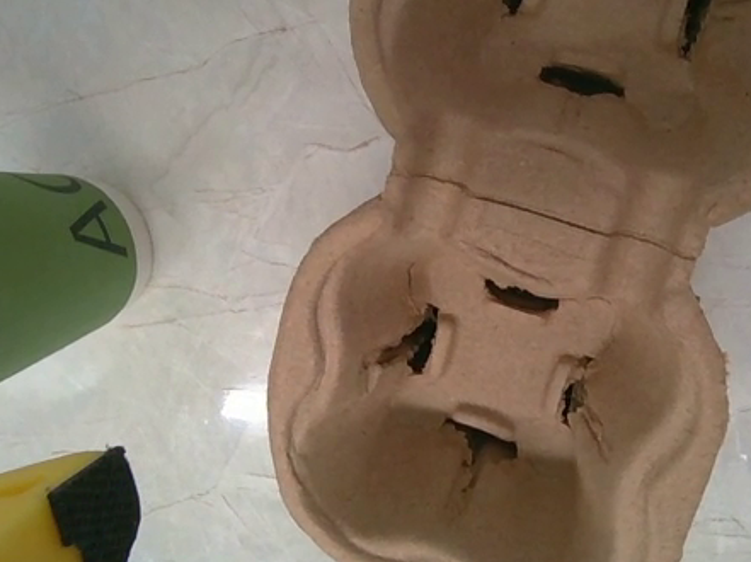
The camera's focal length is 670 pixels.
1. vertical gripper-frame offset to the carrier near (562, 160)? A rough figure will do.
0.02 metres up
2. How far left/right must the TCP travel to sit in line with the carrier near (562, 160)? A rough figure will do.
0.02 metres to the right
3. How much more forward travel do the fingers need to be level with the carrier near (562, 160)? A rough figure will do.
0.07 metres
4. Current distance from fingertips to the green cup near (19, 281)? A rough figure will do.
0.18 metres
